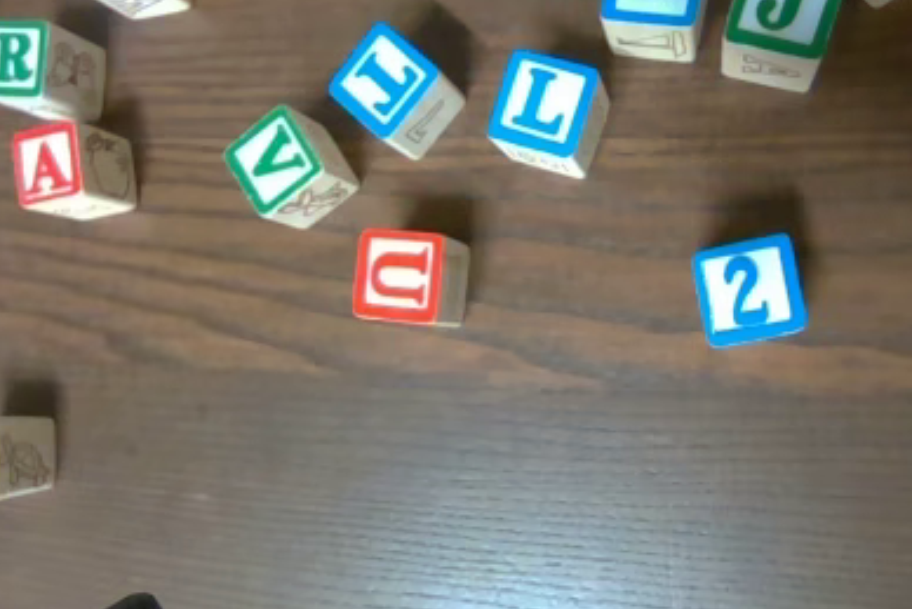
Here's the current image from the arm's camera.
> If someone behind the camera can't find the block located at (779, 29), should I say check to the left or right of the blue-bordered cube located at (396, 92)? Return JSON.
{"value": "right"}
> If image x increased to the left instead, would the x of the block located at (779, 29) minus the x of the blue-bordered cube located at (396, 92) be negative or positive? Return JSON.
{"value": "negative"}
